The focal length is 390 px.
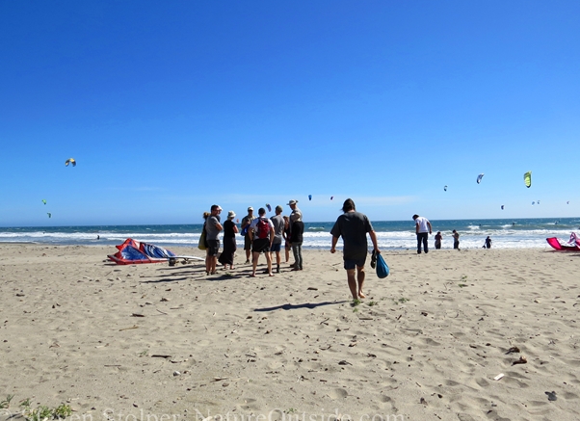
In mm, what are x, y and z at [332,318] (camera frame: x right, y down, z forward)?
(590, 1485, 5353)

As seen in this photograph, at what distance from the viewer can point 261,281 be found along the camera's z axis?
838 centimetres

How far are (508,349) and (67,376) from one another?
440 centimetres

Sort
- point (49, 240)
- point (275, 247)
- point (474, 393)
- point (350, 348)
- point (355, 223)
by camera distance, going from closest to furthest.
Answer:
point (474, 393) < point (350, 348) < point (355, 223) < point (275, 247) < point (49, 240)

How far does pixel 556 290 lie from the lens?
6963mm

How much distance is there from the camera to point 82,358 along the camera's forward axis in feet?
13.5

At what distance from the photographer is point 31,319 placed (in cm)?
579

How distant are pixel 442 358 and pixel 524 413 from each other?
1012 millimetres

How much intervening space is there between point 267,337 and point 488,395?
2.41m

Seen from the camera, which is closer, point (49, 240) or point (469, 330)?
point (469, 330)

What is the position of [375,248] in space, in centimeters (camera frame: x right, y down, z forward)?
(136, 60, 620)

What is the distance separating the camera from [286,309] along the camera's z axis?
19.6ft

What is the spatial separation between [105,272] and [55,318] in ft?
18.2

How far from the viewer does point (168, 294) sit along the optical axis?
7490 mm

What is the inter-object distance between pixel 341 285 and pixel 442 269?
3.83m

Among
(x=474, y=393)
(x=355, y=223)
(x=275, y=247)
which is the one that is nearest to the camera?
(x=474, y=393)

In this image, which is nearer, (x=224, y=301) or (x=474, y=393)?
(x=474, y=393)

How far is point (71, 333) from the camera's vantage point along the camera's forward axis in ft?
16.4

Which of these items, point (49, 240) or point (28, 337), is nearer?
point (28, 337)

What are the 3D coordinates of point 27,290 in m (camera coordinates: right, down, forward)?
(-5.46, 1.67, 8.23)

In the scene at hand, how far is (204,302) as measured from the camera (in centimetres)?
669

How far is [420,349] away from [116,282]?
7.29 m

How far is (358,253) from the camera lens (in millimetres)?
6011
